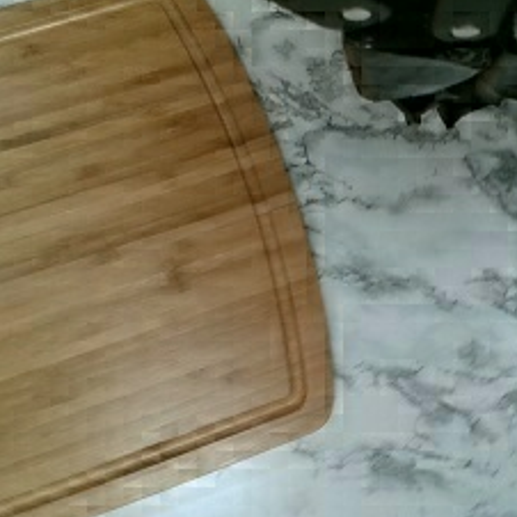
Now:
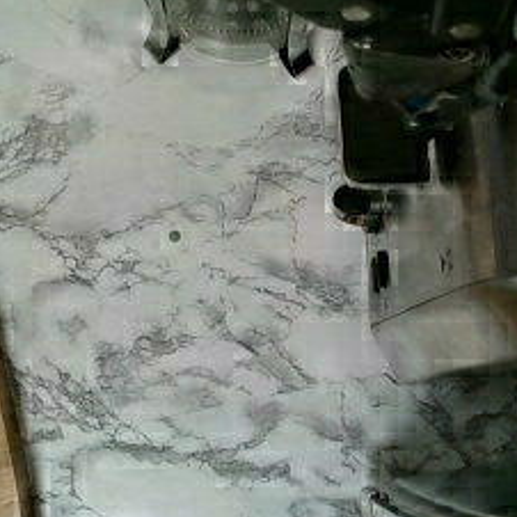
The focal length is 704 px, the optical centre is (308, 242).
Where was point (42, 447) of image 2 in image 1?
[281, 133]
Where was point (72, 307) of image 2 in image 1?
[281, 35]
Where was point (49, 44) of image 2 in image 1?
out of view
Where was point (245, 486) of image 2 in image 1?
[430, 147]
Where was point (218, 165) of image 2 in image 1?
out of view
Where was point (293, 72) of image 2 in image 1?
out of view
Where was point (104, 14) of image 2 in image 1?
out of view
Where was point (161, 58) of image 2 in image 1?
out of view
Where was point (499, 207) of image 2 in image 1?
out of view
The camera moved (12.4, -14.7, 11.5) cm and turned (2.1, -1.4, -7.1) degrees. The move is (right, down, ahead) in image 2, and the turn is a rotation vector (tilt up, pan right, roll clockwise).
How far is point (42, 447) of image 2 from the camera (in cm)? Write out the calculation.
Same point in image 1: (281, 133)
Lens distortion: small
With the camera's turn undone = (281, 133) rotated by (-2.1, 1.4, 7.1) degrees = (310, 158)
Disparity in y = 158 - 447 = -289 px
Pixels from centre = 158 - 242 = -84 px
Depth = (focal length · move down - pixels from centre · move ahead) / disparity = (704 · (-14.7) - (-84) · 11.5) / (-289) = (-10348.8 - (-966)) / (-289) = -9382.8 / (-289) = 32.5 cm
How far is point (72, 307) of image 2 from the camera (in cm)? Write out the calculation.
Same point in image 1: (281, 35)
Lens distortion: small
With the camera's turn undone = (281, 35) rotated by (-2.1, 1.4, 7.1) degrees = (322, 62)
Disparity in x = 322 - 72 = 250 px
Pixels from centre = 322 - 308 = 14 px
Depth = (focal length · move right - pixels from centre · move ahead) / disparity = (704 · 12.4 - 14 · 11.5) / 250 = (8729.6 - 161) / 250 = 8568.6 / 250 = 34.3 cm
